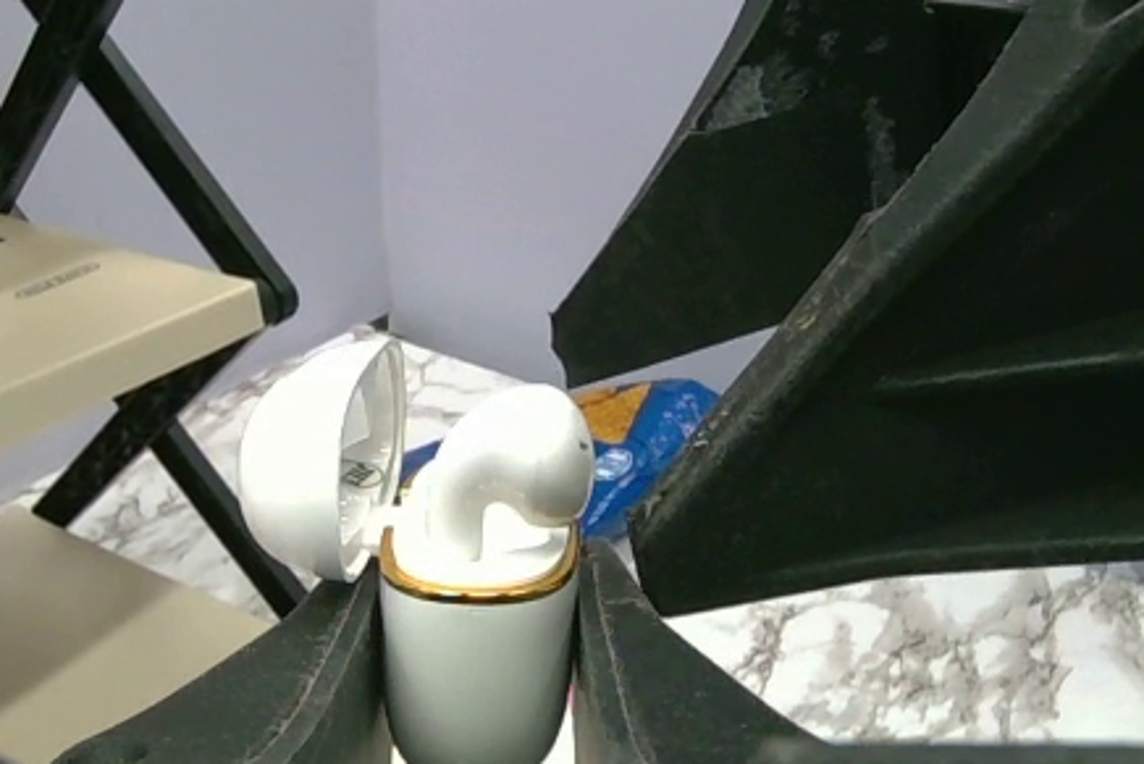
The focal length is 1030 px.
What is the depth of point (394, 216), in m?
0.973
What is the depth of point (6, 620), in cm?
56.5
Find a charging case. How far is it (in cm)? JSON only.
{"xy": [476, 631], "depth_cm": 10.5}
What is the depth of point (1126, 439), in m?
0.116
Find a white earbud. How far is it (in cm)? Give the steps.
Position in the image: (520, 450)
Endpoints: (425, 500), (589, 437)
Apparent size = √((589 - 425)² + (500 - 437)²) = 176 px
Actual size ≈ 1.9 cm
Distance from the camera = focal length × actual size / apparent size = 1030 × 1.9 / 176 = 11.1 cm
